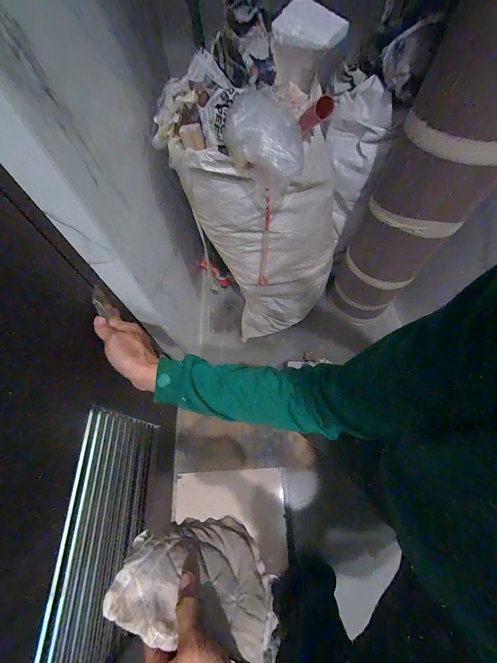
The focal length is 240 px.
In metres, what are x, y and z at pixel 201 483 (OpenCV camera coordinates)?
(-0.133, 0.432, 0.691)

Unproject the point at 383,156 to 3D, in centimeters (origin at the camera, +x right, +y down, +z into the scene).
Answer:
(33.4, -43.1, 60.0)

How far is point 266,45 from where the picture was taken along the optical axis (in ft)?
1.277

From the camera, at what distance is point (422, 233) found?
1.835ft

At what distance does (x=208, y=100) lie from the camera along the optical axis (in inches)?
14.89

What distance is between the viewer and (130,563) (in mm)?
263

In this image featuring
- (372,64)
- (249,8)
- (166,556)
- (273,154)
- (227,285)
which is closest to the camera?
(166,556)

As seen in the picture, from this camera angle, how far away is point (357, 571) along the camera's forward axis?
0.585 m

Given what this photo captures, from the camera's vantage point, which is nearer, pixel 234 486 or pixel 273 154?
pixel 273 154

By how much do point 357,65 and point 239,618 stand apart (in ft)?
2.991

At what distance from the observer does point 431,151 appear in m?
0.438

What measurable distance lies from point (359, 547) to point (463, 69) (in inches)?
36.20

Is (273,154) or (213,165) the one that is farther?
(213,165)

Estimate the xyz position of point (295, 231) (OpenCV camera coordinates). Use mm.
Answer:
(113, -241, 586)

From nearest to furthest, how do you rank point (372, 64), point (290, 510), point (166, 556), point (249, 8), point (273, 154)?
point (166, 556)
point (273, 154)
point (249, 8)
point (372, 64)
point (290, 510)

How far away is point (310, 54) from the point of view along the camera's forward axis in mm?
396

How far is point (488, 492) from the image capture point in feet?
1.204

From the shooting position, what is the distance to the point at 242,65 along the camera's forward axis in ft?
1.281

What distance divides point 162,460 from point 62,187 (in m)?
0.688

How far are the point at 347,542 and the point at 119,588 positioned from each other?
23.02 inches

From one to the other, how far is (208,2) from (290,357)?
2.803ft

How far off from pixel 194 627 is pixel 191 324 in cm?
74.5

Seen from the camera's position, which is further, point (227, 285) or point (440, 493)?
point (227, 285)
